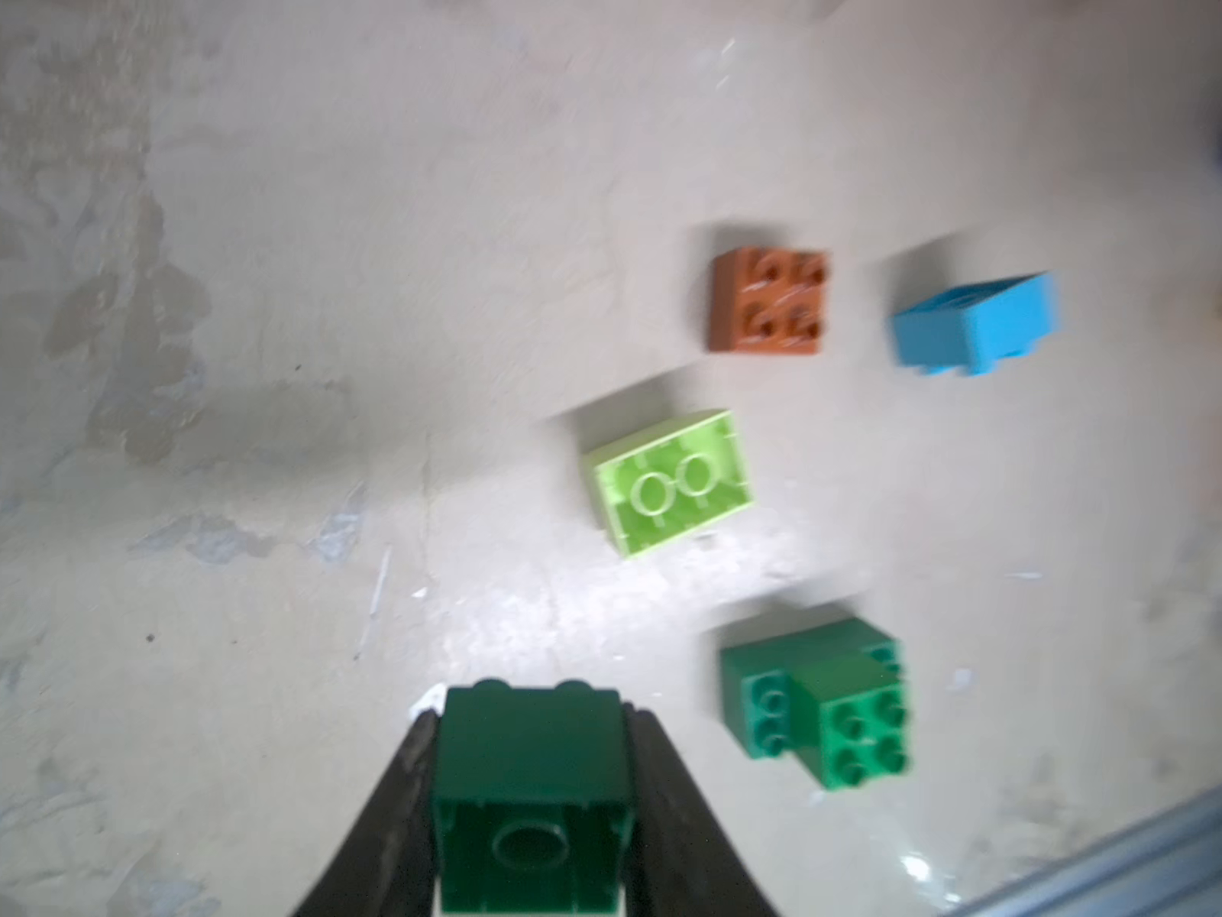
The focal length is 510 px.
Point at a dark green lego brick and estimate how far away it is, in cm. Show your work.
Pixel: (531, 785)
Endpoints: (432, 795), (633, 797)
Apparent size = sqrt((633 - 432)**2 + (797 - 795)**2) = 201 px
True size ~ 2.8 cm
Distance = focal length * true size / apparent size = 510 * 2.8 / 201 = 7.1 cm
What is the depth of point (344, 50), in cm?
14.9
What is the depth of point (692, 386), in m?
0.181
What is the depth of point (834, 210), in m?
0.181
